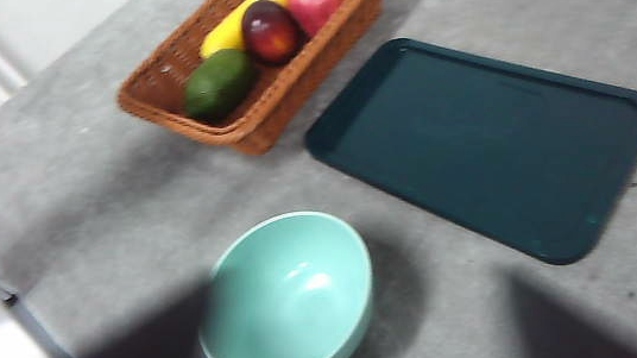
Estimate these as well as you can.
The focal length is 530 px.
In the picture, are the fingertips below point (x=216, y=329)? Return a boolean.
false

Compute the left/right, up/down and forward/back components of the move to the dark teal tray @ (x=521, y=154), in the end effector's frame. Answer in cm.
12.7 cm to the right, then 8.2 cm down, then 29.1 cm forward

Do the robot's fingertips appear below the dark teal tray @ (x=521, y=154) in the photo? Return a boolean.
true

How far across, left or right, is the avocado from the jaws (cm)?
13.3 cm to the left

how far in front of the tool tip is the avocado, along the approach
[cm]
40.5 cm

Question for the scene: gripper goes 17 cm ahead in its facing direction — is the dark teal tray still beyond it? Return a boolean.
true

